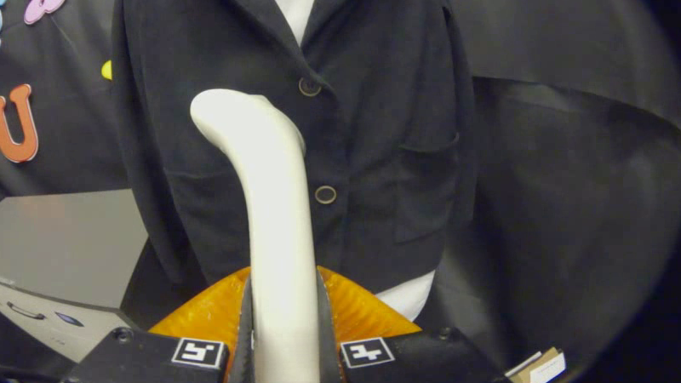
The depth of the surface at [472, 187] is 41.1 cm.
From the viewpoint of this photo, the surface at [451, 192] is 36.0 cm away.
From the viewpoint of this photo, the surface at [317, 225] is 31.0 cm away.
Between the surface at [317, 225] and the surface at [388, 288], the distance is 17.3 cm.
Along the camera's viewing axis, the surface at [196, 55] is 19.7 cm out.
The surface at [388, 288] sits 38.2 cm from the camera.
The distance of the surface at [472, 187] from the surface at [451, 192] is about 8.1 cm.
